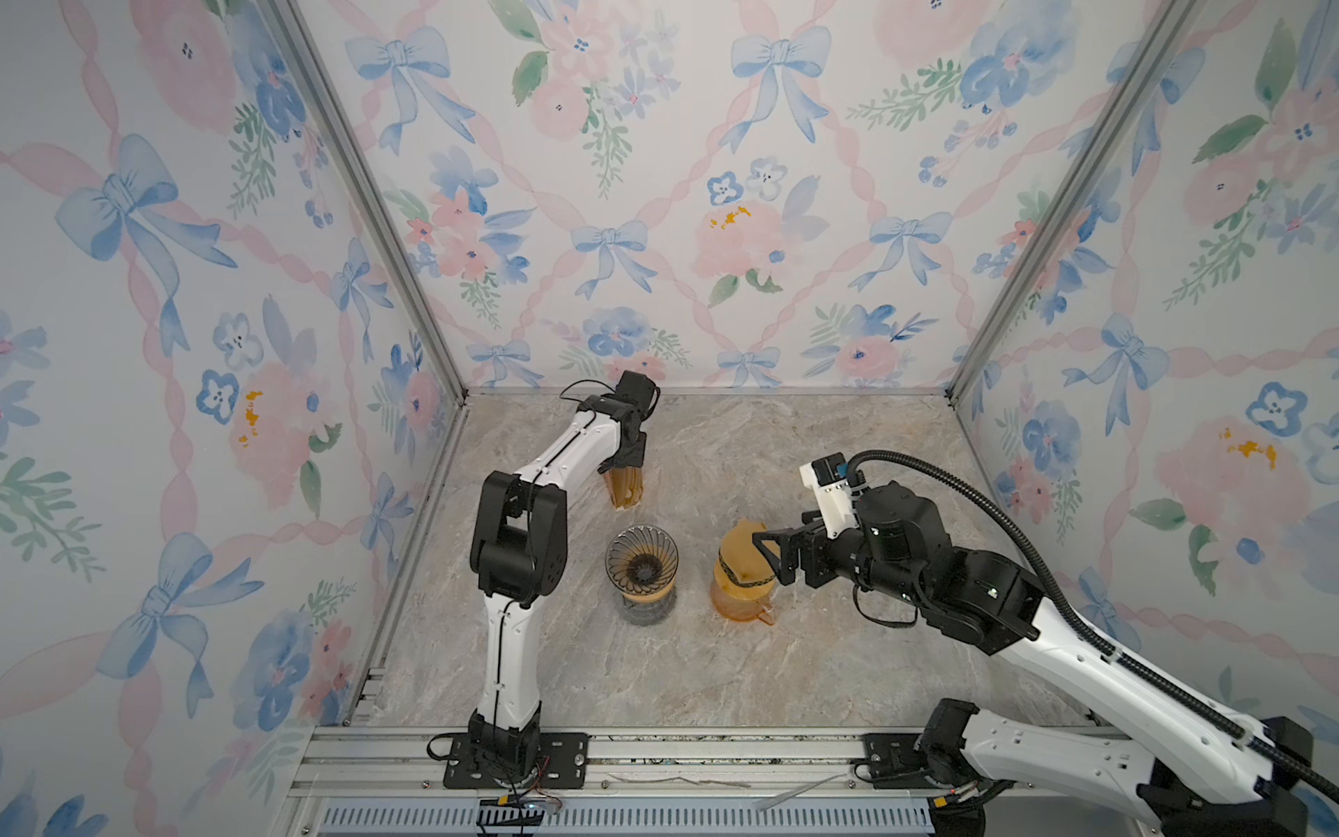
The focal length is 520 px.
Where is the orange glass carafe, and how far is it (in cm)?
(745, 609), 90.0 cm
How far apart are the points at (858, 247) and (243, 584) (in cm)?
111.4
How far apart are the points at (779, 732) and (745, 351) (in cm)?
77.7
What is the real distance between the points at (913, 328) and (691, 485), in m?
0.61
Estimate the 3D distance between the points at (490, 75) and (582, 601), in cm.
85.5
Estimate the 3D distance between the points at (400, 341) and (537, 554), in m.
0.71
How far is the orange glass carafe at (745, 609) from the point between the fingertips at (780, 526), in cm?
27.1
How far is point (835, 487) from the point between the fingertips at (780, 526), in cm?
13.2
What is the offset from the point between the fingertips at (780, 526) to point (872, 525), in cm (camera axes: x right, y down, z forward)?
5.0, -3.1, -19.6
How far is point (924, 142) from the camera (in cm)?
87.1
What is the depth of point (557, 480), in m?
0.59
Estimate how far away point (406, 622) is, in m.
0.89
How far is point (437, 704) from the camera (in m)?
0.81
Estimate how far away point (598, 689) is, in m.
0.82
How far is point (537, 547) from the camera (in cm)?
56.4
